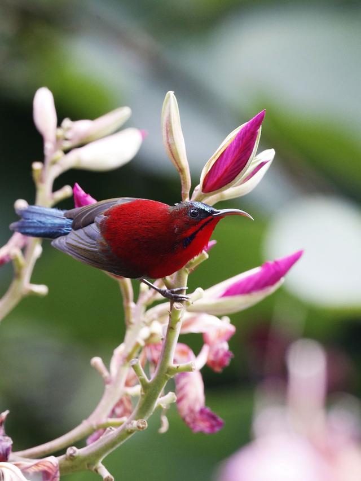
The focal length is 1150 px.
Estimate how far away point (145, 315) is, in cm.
54.6
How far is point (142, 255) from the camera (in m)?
0.508
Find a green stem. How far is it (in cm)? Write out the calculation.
Position in the image: (144, 401)
Opposite edges: (66, 473), (186, 272)
Size in pixels = √((186 − 66)² + (473 − 272)²) = 234 px
Physical size ≈ 10.0 cm
Distance from the camera = focal length × physical size / size in pixels = 1150 × 10.0 / 234 = 49.1 cm
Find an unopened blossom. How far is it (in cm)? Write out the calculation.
Position in the image: (245, 287)
Opposite edges: (190, 311), (302, 254)
Size in pixels = √((302 − 190)² + (311 − 254)²) = 126 px
Physical size ≈ 5.8 cm
Distance from the camera = focal length × physical size / size in pixels = 1150 × 5.8 / 126 = 52.9 cm
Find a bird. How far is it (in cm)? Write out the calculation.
Position in the image: (128, 234)
Opposite edges: (9, 226), (251, 217)
Size in pixels = √((251 − 9)² + (226 − 217)²) = 242 px
Physical size ≈ 10.8 cm
Distance from the camera = focal length × physical size / size in pixels = 1150 × 10.8 / 242 = 51.3 cm
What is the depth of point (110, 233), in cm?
51.9
